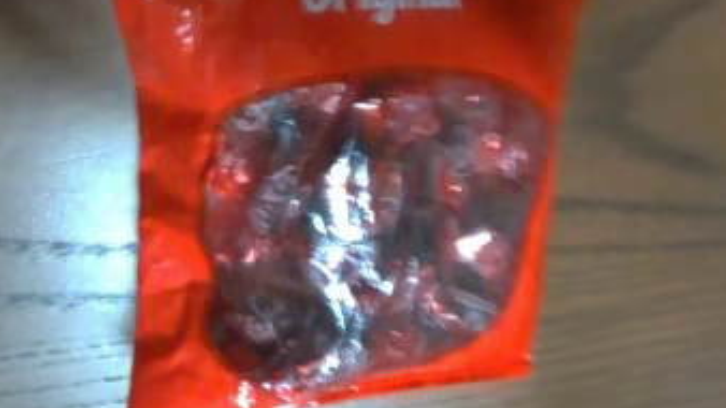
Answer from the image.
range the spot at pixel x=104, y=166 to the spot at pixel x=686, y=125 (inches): 6.1
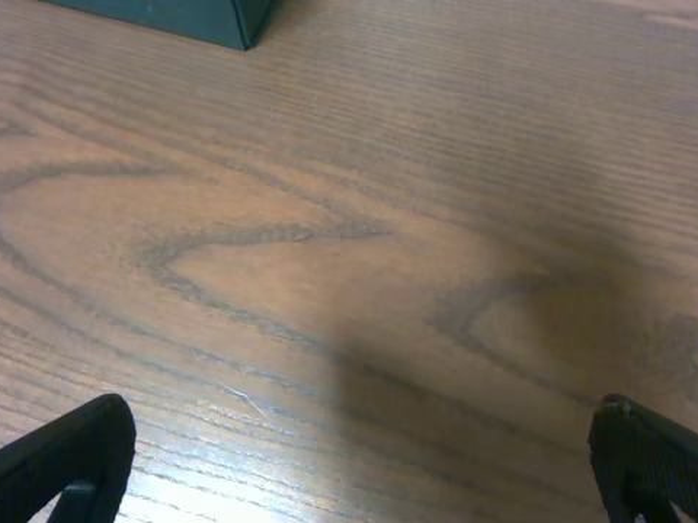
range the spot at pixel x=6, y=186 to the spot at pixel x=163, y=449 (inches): 6.1
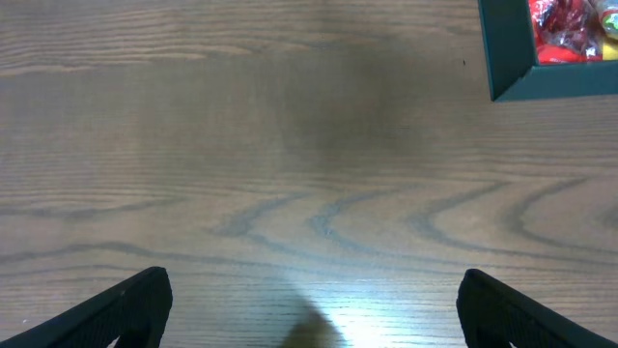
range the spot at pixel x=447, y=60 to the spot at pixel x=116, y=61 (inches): 16.6
